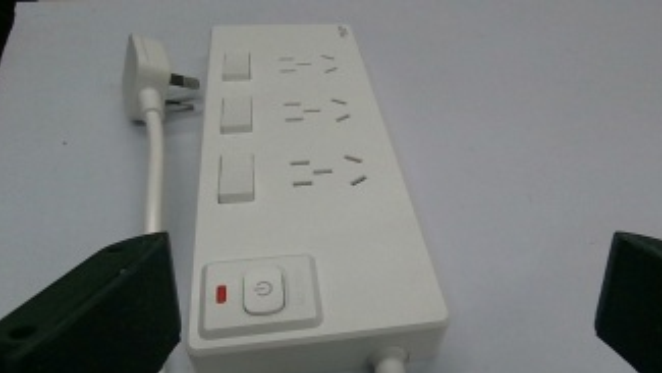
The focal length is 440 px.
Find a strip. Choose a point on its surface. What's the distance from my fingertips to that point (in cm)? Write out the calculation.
Where the fingertips would meet: pixel (398, 252), depth: about 11.2 cm
Strip: pixel (314, 204), depth: about 17.3 cm
Ahead = object depth - fingertip depth = 17.3 - 11.2 = 6.1 cm
Right of the fingertips: about -2.7 cm
Down from the fingertips: about -1.8 cm
Distance = sqrt(ahead^2 + right^2 + down^2) = sqrt(6.1^2 + (-2.7)^2 + (-1.8)^2) = 6.9 cm
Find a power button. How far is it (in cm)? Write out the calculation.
Location: (261, 294)
Opposite edges: (243, 291), (284, 291)
Span in the image = 284 - 243 = 41 px
Physical span: about 1.3 cm
Depth = focal length * physical span / span in the image = 440 * 1.3 / 41 = 14.0 cm
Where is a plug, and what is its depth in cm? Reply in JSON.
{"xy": [145, 66], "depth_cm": 21.3}
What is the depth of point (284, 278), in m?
0.149
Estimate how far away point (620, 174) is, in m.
0.236
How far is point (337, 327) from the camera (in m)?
0.141
